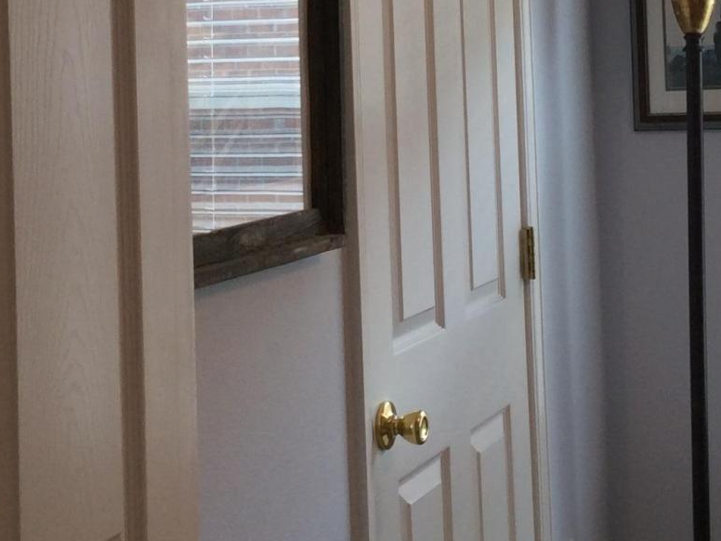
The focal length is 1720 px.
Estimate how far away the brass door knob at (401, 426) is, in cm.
233.3
